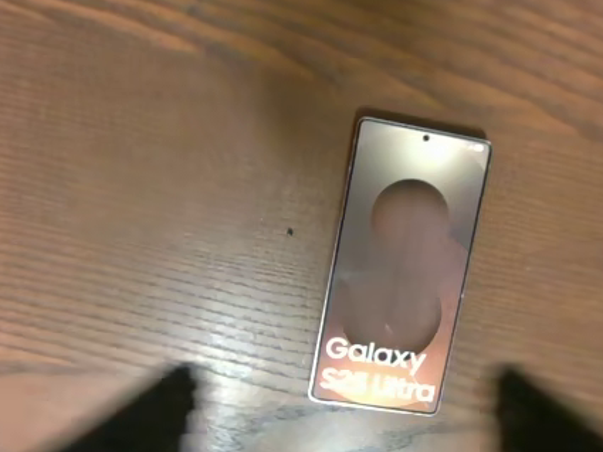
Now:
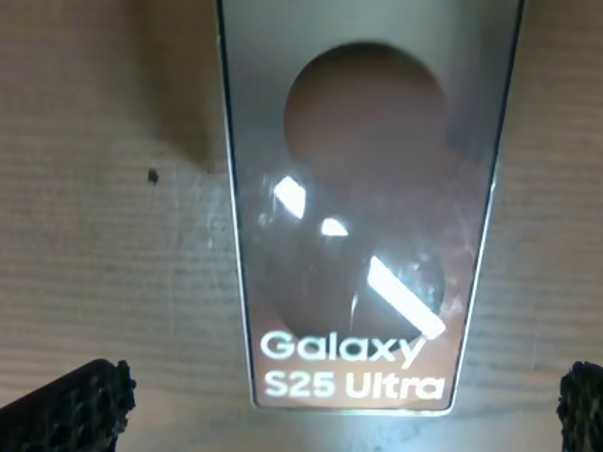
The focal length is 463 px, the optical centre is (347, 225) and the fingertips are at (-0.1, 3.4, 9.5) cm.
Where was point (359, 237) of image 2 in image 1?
[398, 282]
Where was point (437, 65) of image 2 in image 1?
[447, 195]
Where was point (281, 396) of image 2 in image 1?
[330, 388]
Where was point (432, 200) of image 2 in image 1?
[438, 264]
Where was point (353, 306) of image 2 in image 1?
[387, 326]
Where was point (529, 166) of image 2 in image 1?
[487, 256]
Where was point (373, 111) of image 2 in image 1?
[415, 213]
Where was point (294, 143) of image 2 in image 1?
[375, 227]
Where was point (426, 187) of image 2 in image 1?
[436, 257]
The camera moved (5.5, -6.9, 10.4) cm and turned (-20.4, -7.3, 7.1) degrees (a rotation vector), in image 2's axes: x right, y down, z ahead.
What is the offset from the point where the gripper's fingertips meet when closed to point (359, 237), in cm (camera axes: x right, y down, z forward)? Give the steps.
Match in image 1: (398, 282)
Lens distortion: small
With the camera's turn undone = (398, 282) rotated by (20.4, 7.3, -7.1) degrees = (458, 103)
Disparity in y = 103 - 237 = -134 px
Pixels from centre = 103 - 225 = -122 px
Depth = (focal length × move down - pixels from centre × move ahead) / disparity = (463 × (-6.9) - (-122) × 10.4) / (-134) = (-3194.7 - (-1268.8)) / (-134) = -1925.9 / (-134) = 14.4 cm
Right of the camera = (x - centre x) × depth / focal length = (359 - 347) × 14.4 / 463 = 0.4 cm
Down from the camera = (y - centre y) × depth / focal length = (237 - 225) × 14.4 / 463 = 0.4 cm
Offset = (right, down, depth) - fingertips = (0.4, 0.4, 14.4) - (-0.1, 3.4, 9.5) = (0.5, -3.0, 4.9) cm
Between the fingers? no
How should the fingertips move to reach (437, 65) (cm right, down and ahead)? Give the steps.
Match in image 1: (447, 195)
Lens distortion: small
With the camera's turn undone = (447, 195) rotated by (20.4, 7.3, -7.1) degrees = (509, -5)
Disparity in x = 509 - 437 = 72 px
Pixels from centre = 509 - 347 = 162 px
Depth = (focal length × move right - pixels from centre × move ahead) / disparity = (463 × 5.5 - 162 × 10.4) / 72 = (2546.5 - 1684.8) / 72 = 861.7 / 72 = 12.0 cm
Right of the camera = (x - centre x) × depth / focal length = (437 - 347) × 12.0 / 463 = 2.3 cm
Down from the camera = (y - centre y) × depth / focal length = (65 - 225) × 12.0 / 463 = -4.1 cm
Offset = (right, down, depth) - fingertips = (2.3, -4.1, 12.0) - (-0.1, 3.4, 9.5) = (2.4, -7.5, 2.5) cm
Between the fingers? no
